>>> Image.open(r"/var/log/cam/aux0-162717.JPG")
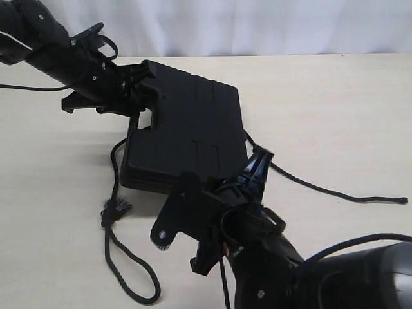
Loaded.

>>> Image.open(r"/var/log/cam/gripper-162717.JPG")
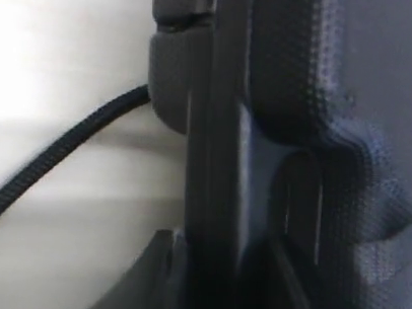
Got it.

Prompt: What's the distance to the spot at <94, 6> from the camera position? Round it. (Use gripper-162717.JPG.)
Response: The camera sees the spot at <94, 6> at a depth of 8 inches.

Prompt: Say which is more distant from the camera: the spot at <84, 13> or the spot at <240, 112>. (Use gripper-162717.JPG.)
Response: Checking the spot at <84, 13> against the spot at <240, 112>, the farther from the camera turns out to be the spot at <84, 13>.

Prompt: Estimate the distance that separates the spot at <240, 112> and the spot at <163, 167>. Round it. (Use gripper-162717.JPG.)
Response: The distance of the spot at <240, 112> from the spot at <163, 167> is about 5 inches.

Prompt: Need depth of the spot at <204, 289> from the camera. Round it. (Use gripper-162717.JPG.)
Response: By my estimate, the spot at <204, 289> is 3 inches from the camera.

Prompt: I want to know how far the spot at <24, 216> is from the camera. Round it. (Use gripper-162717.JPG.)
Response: The spot at <24, 216> is at a depth of 8 inches.

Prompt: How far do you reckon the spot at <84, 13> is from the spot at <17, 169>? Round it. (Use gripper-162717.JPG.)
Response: The real-world distance between the spot at <84, 13> and the spot at <17, 169> is approximately 3 inches.

